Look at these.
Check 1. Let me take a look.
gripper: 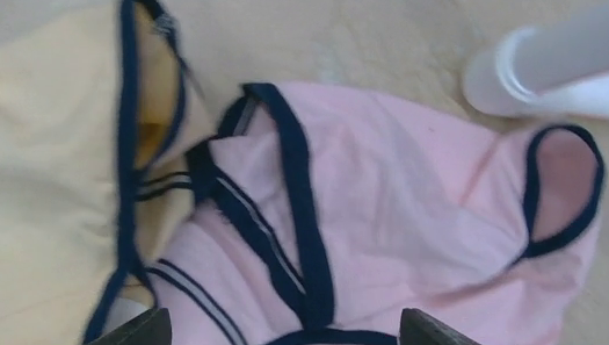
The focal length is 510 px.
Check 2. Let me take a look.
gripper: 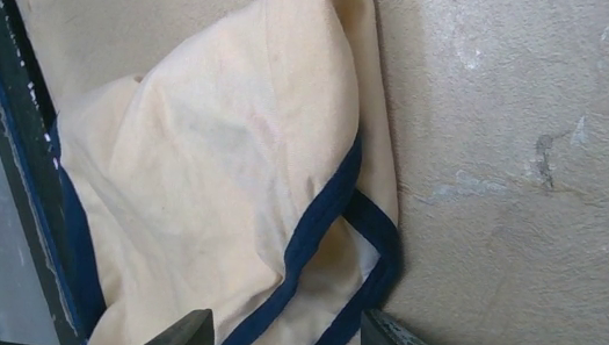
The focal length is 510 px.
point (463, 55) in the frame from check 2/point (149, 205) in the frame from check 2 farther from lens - Point (149, 205) in the frame from check 2
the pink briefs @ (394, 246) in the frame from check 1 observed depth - 25.9cm
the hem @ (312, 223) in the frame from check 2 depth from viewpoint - 13.5cm
